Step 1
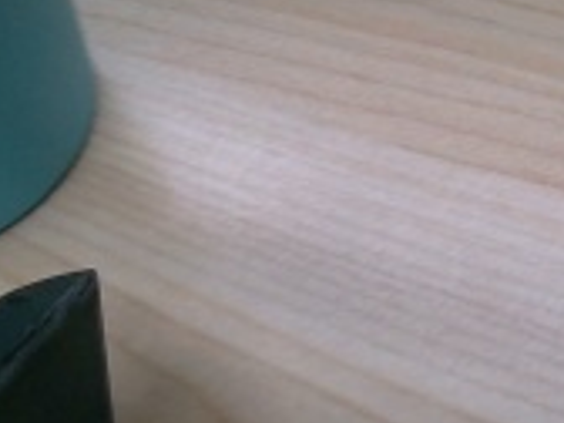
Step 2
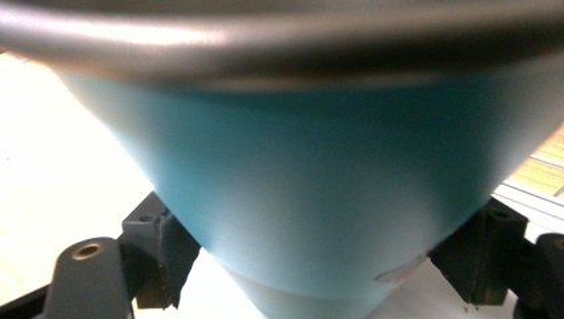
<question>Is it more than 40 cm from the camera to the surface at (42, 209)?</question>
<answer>No.</answer>
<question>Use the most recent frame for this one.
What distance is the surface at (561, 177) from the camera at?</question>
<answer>In camera coordinates, the surface at (561, 177) has a depth of 18.2 cm.</answer>
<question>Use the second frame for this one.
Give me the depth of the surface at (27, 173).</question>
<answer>The distance from the camera to the surface at (27, 173) comes out to 18.9 cm.</answer>
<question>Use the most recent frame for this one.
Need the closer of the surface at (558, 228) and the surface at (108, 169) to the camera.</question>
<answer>Comparing the surface at (558, 228) with the surface at (108, 169), the nearer to the camera is the surface at (558, 228).</answer>
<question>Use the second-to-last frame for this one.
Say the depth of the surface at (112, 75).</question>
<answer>The image puts the surface at (112, 75) at a depth of 13.8 cm.</answer>
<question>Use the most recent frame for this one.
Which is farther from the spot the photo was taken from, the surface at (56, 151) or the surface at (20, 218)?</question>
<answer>Seen from the camera, of the surface at (56, 151) and the surface at (20, 218) the further one is the surface at (56, 151).</answer>
